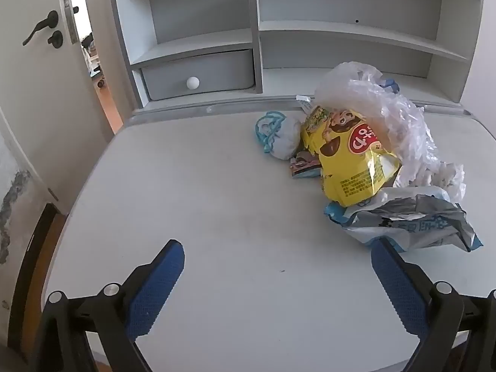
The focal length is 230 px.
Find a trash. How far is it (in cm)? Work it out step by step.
Pixel: (277, 131)
Edge pixels: (269, 153), (285, 116)
Apparent span = √((285 − 269)² + (153 − 116)²) = 40 px
Actual span ≈ 5.1 cm
Depth = focal length × actual span ÷ apparent span = 230 × 5.1 ÷ 40 = 29.3 cm
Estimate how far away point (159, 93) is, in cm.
42.4
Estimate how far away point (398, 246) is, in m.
0.18
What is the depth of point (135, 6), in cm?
31.7
